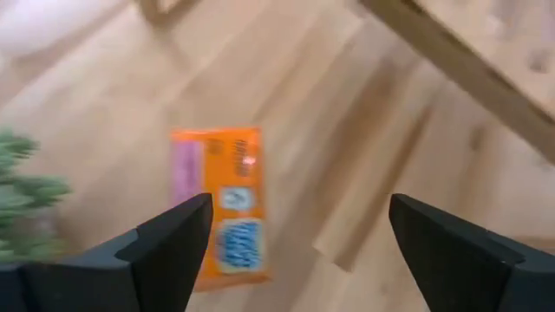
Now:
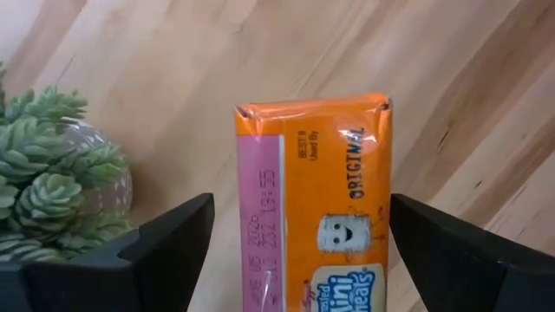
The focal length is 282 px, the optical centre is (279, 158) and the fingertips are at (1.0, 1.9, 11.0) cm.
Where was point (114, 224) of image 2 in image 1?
[43, 243]
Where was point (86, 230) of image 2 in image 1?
[21, 244]
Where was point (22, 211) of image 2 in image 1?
out of view
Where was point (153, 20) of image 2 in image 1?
[95, 98]
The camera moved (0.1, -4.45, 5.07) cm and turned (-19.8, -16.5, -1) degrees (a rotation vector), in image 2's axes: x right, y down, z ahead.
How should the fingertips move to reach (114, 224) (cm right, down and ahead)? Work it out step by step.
In image 1: (43, 243)
Lens distortion: small
With the camera's turn undone = (43, 243) rotated by (19.8, 16.5, 1) degrees = (162, 134)
Disparity in y = 134 - 224 = -90 px
Pixels from centre = 134 - 158 = -24 px
Depth = (focal length * move down - pixels from centre * move ahead) / disparity = (282 * (-4.45) - (-24) * 5.07) / (-90) = (-1254.9 - (-121.68)) / (-90) = -1133.22 / (-90) = 12.6 cm
Right of the camera = (x - centre x) * depth / focal length = (114 - 279) * 12.6 / 282 = -7.4 cm
Down from the camera = (y - centre y) * depth / focal length = (224 - 158) * 12.6 / 282 = 2.9 cm
From the fingertips = (right, down, depth) - fingertips = (-7.4, 2.9, 12.6) - (1.0, 1.9, 11.0) = (-8.4, 1.0, 1.6) cm
Between the fingers? no
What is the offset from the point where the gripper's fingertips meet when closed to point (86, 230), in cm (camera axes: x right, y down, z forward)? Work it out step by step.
In image 1: (21, 244)
Lens distortion: small
With the camera's turn undone = (21, 244) rotated by (19.8, 16.5, 1) degrees = (147, 134)
Disparity in y = 134 - 230 = -96 px
Pixels from centre = 134 - 158 = -24 px
Depth = (focal length * move down - pixels from centre * move ahead) / disparity = (282 * (-4.45) - (-24) * 5.07) / (-96) = (-1254.9 - (-121.68)) / (-96) = -1133.22 / (-96) = 11.8 cm
Right of the camera = (x - centre x) * depth / focal length = (86 - 279) * 11.8 / 282 = -8.1 cm
Down from the camera = (y - centre y) * depth / focal length = (230 - 158) * 11.8 / 282 = 3.0 cm
From the fingertips = (right, down, depth) - fingertips = (-8.1, 3.0, 11.8) - (1.0, 1.9, 11.0) = (-9.1, 1.1, 0.8) cm
Between the fingers? no
